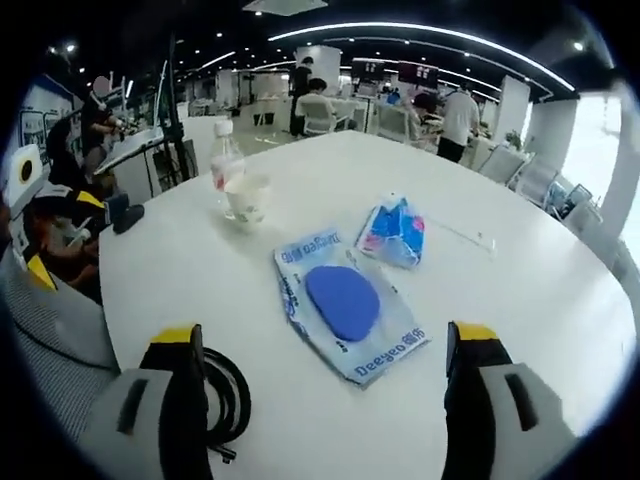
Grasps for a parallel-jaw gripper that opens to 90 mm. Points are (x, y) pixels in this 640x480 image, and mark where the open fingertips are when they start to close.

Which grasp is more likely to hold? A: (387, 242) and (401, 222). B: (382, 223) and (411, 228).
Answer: B

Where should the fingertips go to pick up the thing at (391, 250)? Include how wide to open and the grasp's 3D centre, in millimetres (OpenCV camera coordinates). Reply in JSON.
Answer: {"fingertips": [[380, 224], [409, 231]], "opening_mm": 50, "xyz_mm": [118, -13, 338]}

